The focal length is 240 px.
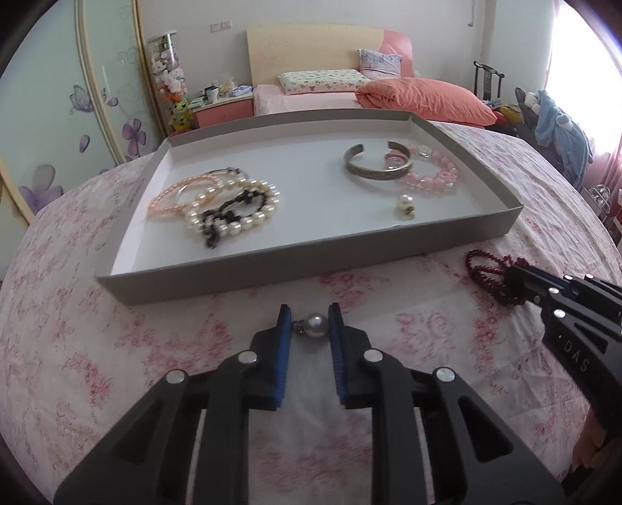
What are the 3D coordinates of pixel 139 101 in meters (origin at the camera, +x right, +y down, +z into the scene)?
(-1.304, -1.163, 1.191)

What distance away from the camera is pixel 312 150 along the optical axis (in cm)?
24.2

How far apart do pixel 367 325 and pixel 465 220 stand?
9.1 cm

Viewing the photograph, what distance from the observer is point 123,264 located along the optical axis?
137 mm

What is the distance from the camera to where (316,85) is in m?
1.35

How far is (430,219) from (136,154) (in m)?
1.82

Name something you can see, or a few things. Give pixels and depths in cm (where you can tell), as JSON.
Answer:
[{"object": "black bead bracelet", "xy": [229, 216]}, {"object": "floral-clothed desk", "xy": [156, 350], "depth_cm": 11.4}, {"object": "metal cuff", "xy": [375, 167]}, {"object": "pearl earring", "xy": [314, 325], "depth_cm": 11.7}, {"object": "grey tray", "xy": [272, 264], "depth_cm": 12.5}, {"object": "pink bead bracelet", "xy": [437, 179]}]

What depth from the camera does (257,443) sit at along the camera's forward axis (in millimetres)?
86

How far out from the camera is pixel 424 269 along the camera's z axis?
14.6cm

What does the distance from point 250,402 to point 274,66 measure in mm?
2143

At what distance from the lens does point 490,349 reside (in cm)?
10.7

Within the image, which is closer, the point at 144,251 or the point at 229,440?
the point at 229,440

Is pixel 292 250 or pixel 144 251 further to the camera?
pixel 144 251

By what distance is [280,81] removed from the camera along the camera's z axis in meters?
1.47

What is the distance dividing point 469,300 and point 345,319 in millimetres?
86

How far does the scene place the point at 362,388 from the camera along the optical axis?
0.06 meters

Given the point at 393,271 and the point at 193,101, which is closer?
the point at 393,271

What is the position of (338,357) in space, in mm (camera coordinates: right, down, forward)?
(10, 38, 82)
